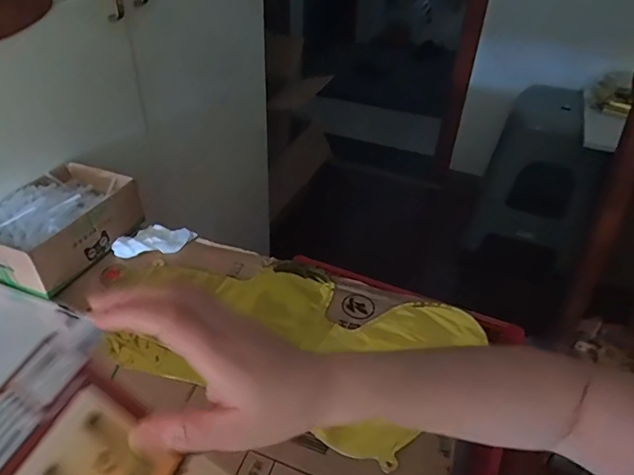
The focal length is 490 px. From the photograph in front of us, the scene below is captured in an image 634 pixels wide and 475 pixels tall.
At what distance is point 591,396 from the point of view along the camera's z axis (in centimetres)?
34.9

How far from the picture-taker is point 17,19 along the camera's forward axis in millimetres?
557

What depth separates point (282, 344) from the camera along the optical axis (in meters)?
0.294

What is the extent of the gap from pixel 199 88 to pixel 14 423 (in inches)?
43.56

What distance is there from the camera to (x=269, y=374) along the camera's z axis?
0.257 m

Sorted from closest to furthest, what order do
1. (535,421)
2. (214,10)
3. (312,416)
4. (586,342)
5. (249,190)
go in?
(312,416) → (535,421) → (586,342) → (214,10) → (249,190)

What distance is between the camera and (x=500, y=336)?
0.941 meters

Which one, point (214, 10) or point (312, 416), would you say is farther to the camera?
point (214, 10)

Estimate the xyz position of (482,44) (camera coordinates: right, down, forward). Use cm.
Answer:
(58.9, -69.4, 181.9)

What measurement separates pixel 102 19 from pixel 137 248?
1.166 feet

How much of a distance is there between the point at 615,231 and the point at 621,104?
84.3cm

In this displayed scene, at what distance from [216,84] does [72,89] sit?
1.748 ft

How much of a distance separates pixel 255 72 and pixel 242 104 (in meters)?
0.092

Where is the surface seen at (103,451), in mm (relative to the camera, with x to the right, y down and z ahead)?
(-120, 120, 269)

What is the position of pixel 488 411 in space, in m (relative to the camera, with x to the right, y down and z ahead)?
(0.118, 0.120, 0.349)

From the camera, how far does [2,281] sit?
57.5cm

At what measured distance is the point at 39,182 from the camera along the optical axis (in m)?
0.636

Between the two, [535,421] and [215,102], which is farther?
[215,102]

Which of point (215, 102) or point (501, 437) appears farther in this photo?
point (215, 102)

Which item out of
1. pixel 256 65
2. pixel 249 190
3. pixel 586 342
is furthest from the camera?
pixel 249 190

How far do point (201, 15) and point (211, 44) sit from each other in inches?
2.77

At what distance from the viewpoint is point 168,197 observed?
1371mm

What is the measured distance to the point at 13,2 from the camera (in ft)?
1.798
